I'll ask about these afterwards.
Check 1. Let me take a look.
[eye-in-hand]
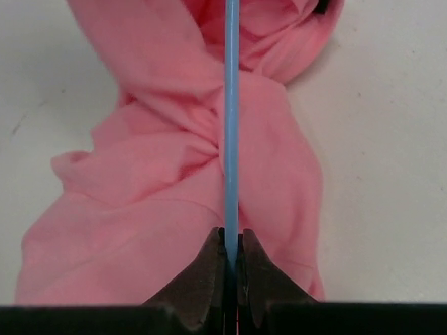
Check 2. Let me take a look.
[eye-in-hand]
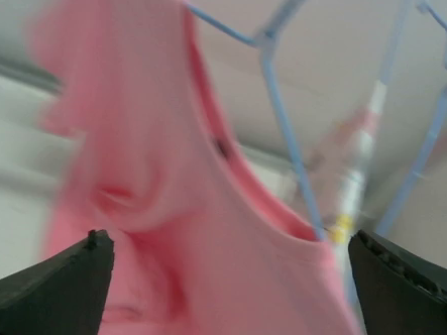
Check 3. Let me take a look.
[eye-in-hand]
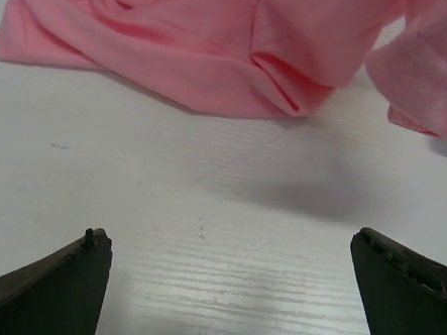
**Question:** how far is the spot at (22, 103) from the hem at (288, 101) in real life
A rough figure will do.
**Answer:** 6 in

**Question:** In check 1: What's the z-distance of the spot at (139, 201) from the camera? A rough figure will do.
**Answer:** 9 in

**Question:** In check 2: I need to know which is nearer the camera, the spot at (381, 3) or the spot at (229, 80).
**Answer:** the spot at (381, 3)

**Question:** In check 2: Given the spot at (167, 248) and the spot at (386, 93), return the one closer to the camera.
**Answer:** the spot at (167, 248)

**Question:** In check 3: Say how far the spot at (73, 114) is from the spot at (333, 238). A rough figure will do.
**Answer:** 7 in

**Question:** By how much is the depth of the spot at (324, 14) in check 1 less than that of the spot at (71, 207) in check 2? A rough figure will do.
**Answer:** 12 in

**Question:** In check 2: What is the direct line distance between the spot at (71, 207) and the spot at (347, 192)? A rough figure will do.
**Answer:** 14 in

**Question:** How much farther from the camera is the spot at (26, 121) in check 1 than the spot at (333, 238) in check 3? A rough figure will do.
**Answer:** 5 in

